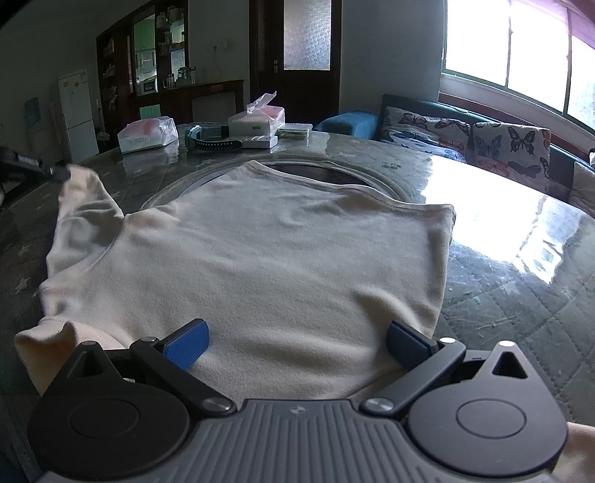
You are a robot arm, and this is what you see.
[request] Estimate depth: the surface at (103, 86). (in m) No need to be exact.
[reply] The depth is 2.93 meters.
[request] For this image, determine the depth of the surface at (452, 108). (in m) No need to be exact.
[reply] 1.50 meters, roughly.
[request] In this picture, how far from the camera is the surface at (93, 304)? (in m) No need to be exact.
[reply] About 0.16 meters from the camera.
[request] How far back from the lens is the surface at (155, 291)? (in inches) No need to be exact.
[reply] Roughly 7 inches.
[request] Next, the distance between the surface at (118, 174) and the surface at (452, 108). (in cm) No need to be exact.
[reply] Looks like 199 centimeters.
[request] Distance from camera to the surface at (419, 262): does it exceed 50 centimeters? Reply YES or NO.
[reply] NO
